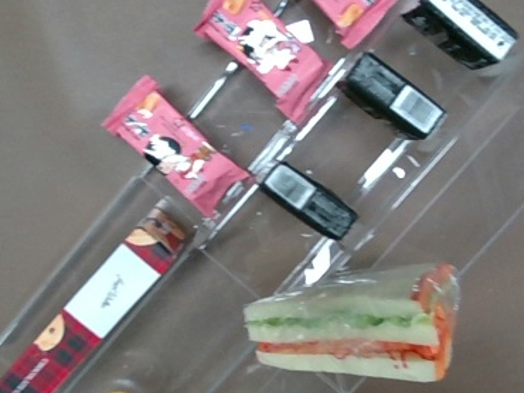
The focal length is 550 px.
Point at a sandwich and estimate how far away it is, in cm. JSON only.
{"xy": [357, 327], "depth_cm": 32.2}
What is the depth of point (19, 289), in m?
0.551
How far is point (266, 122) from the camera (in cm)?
52.4
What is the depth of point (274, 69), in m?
0.451
